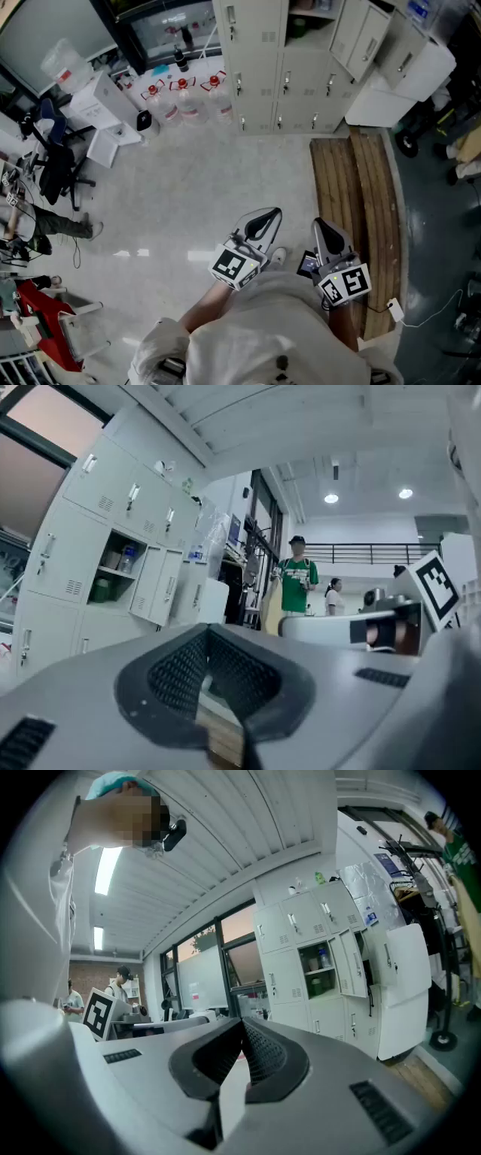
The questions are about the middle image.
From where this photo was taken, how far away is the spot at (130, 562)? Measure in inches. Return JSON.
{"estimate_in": 34.8}
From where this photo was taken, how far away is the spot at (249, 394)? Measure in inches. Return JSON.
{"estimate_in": 37.9}
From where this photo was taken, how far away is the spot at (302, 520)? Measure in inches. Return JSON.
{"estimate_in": 281.1}
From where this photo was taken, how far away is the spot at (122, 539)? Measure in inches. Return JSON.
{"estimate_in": 36.6}
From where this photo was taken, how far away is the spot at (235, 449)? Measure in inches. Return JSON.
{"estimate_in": 64.8}
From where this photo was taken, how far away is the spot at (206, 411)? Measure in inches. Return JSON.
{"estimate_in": 45.2}
